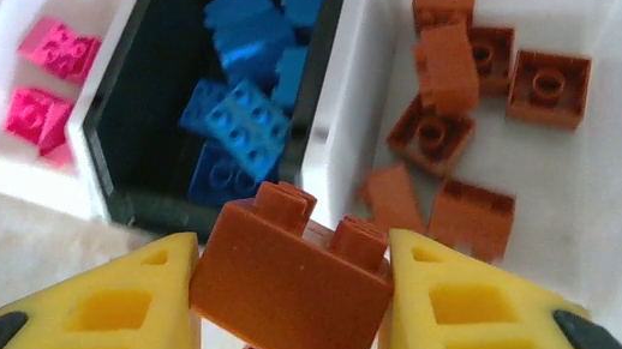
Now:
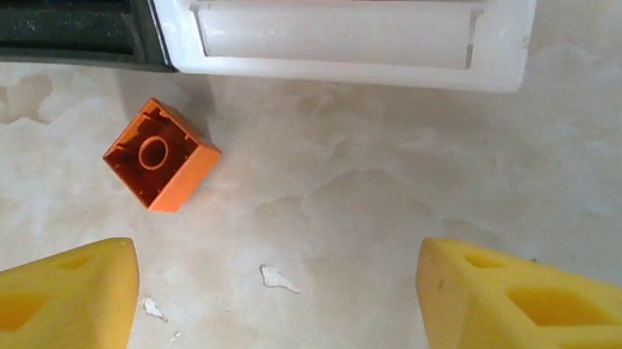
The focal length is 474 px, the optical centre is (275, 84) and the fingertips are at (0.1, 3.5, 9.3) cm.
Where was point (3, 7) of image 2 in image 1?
[164, 202]
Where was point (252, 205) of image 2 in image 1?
out of view
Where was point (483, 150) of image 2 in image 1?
out of view
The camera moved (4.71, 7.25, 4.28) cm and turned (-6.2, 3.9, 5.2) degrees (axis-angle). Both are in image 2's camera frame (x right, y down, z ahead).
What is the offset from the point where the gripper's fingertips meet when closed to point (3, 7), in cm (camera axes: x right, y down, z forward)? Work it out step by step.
Same point in image 1: (164, 202)
Lens distortion: small
With the camera's turn undone = (164, 202) rotated by (6.2, -3.9, -5.2) degrees = (141, 161)
Parallax in y = 161 - 7 = 154 px
Pixels from centre = 161 - 84 = 77 px
Depth = (focal length · move down - pixels from centre · move ahead) / parallax = (474 · 7.25 - 77 · 4.28) / 154 = (3436.5 - 329.56) / 154 = 3106.94 / 154 = 20.2 cm
Right of the camera = (x - centre x) · depth / focal length = (3 - 275) · 20.2 / 474 = -11.6 cm
Down from the camera = (y - centre y) · depth / focal length = (7 - 84) · 20.2 / 474 = -3.3 cm
Offset = (right, down, depth) - fingertips = (-11.6, -3.3, 20.2) - (0.1, 3.5, 9.3) = (-11.7, -6.8, 10.9) cm
Between the fingers? no
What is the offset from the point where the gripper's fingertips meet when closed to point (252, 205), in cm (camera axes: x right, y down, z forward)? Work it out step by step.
Same point in image 1: out of view, so can't triangulate
Estimated depth ≈ 18.6 cm
Right of the camera = (x - centre x) · depth / focal length = (252 - 275) · 18.6 / 474 = -0.9 cm
Down from the camera = (y - centre y) · depth / focal length = (205 - 84) · 18.6 / 474 = 4.7 cm
Offset = (right, down, depth) - fingertips = (-0.9, 4.7, 18.6) - (0.1, 3.5, 9.3) = (-1.0, 1.2, 9.3) cm
Between the fingers? no
